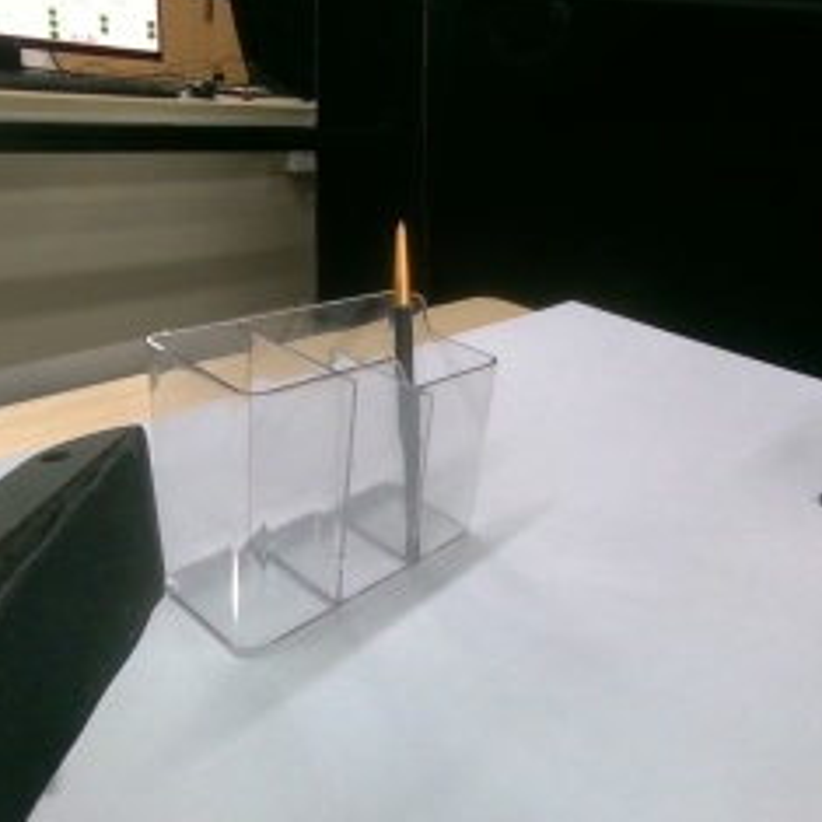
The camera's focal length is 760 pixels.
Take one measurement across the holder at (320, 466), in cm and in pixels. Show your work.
True size ≈ 11.4 cm
Opposite edges: (303, 309), (353, 594)
Size in pixels = sqrt((353 - 303)^2 + (594 - 309)^2) = 289 px
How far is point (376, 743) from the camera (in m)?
0.237
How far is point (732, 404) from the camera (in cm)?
53.9
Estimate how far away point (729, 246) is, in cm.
128.7
